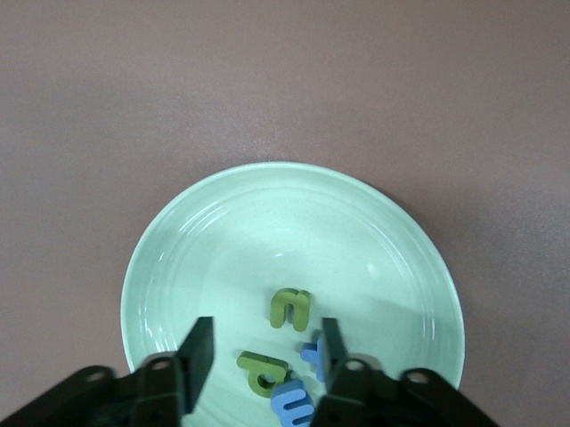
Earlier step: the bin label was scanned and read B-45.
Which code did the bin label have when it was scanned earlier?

B-45

please estimate depth for the spot at (412, 141)
Use a full sentence.

The camera is separated from the spot at (412, 141) by 19.8 cm.

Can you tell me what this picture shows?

Two black gripper fingers reach over a pale green plate holding a few green and blue letter-shaped pieces, on a plain brownish surface.

Camera-to-green plate at (178, 258) range? Use a full sentence.

Looking through the camera, the green plate at (178, 258) is about 21.8 cm away.

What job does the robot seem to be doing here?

Picking up or placing letter-shaped pieces

